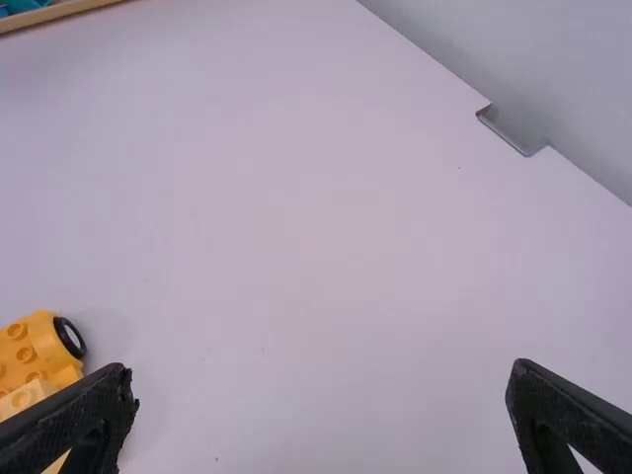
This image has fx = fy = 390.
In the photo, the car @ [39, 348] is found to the left of the gripper.
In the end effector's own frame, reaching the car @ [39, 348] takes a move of 0.148 m to the left, 0.066 m down and 0.087 m forward.
